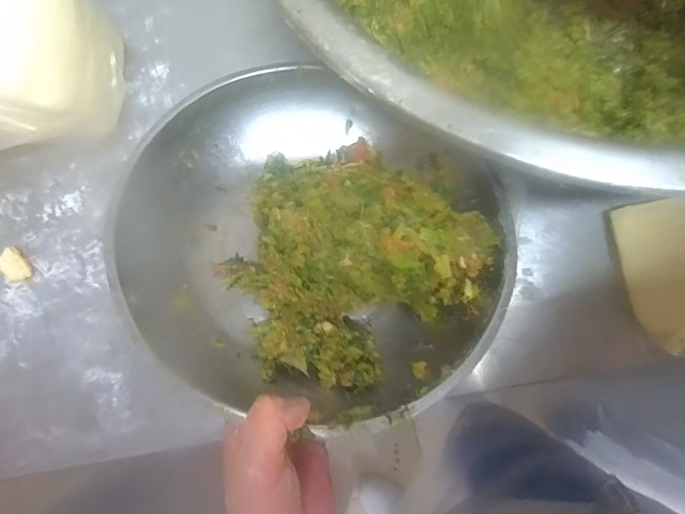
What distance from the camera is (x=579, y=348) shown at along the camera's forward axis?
0.621 m

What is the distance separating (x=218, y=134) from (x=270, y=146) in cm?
4.1

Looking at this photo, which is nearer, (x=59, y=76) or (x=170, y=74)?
(x=59, y=76)

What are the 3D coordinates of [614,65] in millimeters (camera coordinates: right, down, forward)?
(218, -154, 409)

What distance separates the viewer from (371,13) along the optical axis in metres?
0.312

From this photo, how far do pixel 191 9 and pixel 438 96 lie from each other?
333 millimetres

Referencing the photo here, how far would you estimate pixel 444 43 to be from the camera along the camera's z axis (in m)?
0.340

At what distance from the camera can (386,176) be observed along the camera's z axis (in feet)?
1.012

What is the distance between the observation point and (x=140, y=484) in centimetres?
57.6

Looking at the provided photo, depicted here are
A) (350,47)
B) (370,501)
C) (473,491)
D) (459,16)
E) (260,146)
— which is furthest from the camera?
(370,501)

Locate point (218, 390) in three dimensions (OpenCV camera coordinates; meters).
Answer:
(-0.073, 0.079, 0.281)

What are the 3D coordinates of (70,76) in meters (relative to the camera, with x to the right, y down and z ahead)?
(-0.233, -0.154, 0.399)

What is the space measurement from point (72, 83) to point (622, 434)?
0.795 m

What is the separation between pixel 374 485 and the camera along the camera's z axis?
45.61 inches

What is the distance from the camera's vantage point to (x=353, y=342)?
31.1 cm

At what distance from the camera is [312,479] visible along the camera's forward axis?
11.26 inches

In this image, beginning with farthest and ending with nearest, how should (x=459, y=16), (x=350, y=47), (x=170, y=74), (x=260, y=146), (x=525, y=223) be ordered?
(x=170, y=74) → (x=525, y=223) → (x=260, y=146) → (x=459, y=16) → (x=350, y=47)

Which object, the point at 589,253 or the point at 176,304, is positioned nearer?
the point at 176,304

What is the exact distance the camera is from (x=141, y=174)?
1.042 ft

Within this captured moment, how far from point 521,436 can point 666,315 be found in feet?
1.029

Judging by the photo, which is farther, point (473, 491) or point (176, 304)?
point (473, 491)

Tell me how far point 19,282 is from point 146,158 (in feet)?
0.830

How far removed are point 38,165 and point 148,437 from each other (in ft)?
0.950
